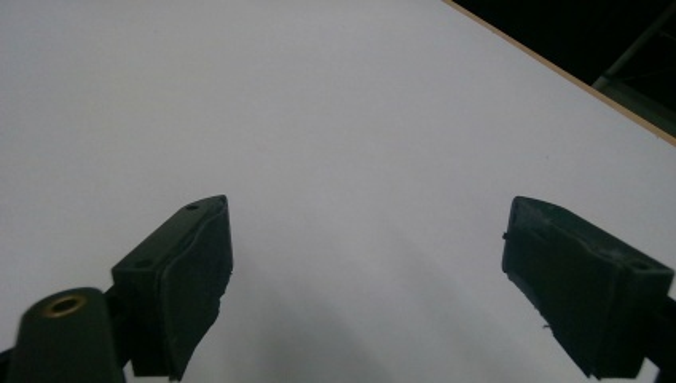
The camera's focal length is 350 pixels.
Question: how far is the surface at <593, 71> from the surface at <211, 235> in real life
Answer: 175.5 cm

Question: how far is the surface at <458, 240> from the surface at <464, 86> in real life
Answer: 17.0 cm

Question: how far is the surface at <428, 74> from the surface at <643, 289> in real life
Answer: 25.6 cm

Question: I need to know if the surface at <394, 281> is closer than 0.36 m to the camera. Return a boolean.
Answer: True

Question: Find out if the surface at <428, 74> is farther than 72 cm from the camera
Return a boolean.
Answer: False

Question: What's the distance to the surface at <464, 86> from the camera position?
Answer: 29.3 cm

